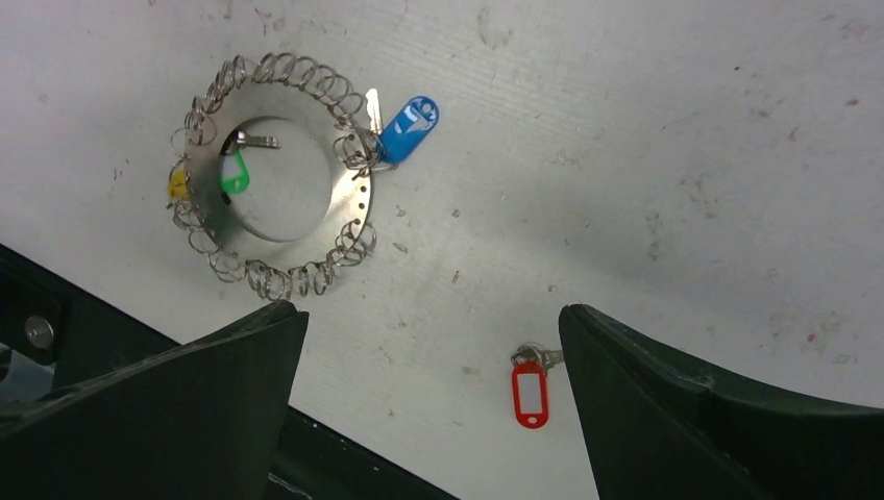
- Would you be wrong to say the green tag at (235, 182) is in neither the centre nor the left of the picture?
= yes
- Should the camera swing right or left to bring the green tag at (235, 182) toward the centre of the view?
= left
